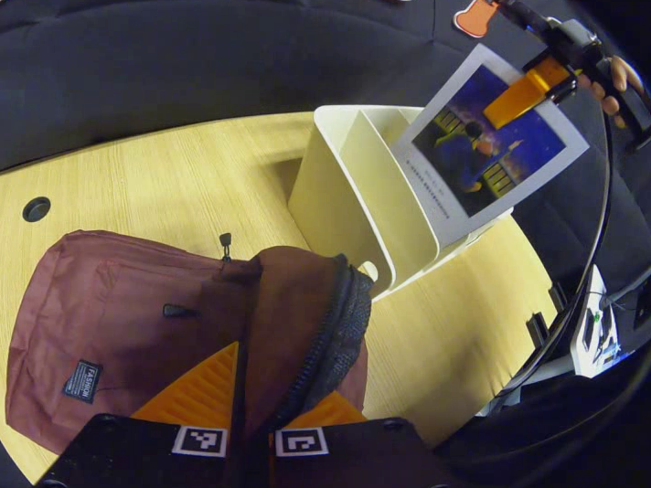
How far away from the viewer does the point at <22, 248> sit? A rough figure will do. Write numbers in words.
twenty-seven centimetres
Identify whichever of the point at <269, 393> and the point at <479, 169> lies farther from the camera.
the point at <479, 169>
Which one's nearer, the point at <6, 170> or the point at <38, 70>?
the point at <38, 70>
